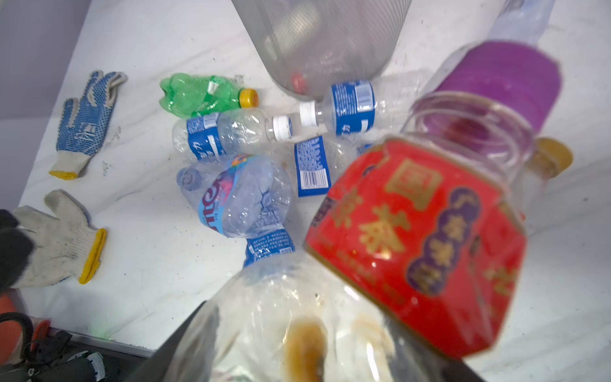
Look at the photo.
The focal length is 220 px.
So how far away from us is pixel (248, 206) in this picture in millimeters? Just the number.
Answer: 217
In this photo, does pixel (335, 65) lie less than 500 millimeters from the point the shot was taken from? True or false?
Answer: true
Given 150 millimeters, is pixel (317, 111) nearer the camera than that? True or false?
Answer: false
